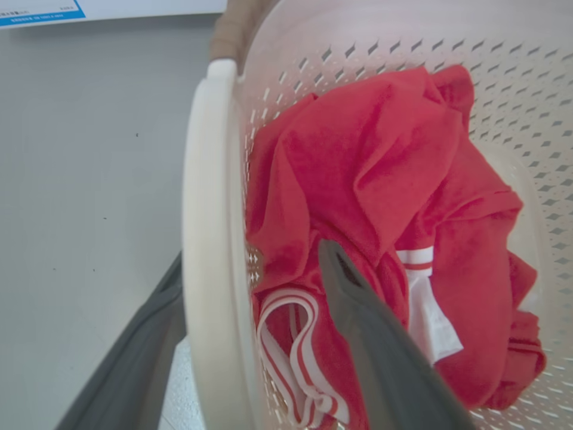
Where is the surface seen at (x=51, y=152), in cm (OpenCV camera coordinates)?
(-18.5, -5.0, 21.7)

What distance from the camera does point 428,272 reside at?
0.160 meters

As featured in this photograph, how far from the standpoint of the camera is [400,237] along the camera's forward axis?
159mm

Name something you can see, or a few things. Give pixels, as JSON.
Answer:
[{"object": "blue-printed label", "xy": [35, 12]}]

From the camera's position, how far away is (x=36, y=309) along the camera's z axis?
0.192 m

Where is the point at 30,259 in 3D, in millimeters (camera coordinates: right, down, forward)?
(-190, 33, 199)

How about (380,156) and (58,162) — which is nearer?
(380,156)

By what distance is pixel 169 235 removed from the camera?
215 mm

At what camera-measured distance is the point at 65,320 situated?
0.193 metres

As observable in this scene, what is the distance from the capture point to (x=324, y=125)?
0.462 feet

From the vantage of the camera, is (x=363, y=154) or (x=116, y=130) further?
(x=116, y=130)

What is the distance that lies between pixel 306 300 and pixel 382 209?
0.058 metres

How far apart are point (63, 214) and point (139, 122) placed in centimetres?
9.2

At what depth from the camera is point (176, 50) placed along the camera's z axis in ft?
0.799

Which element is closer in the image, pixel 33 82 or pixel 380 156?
pixel 380 156

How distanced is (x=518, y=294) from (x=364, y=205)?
0.365 feet

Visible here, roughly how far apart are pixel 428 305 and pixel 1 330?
28.2cm

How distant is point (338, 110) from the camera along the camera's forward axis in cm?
14.1
